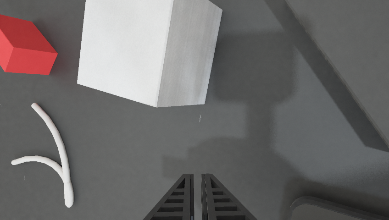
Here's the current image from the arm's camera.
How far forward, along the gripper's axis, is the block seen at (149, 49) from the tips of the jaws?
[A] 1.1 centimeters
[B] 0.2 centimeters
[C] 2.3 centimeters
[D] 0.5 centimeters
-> C
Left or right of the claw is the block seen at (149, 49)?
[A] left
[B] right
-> A
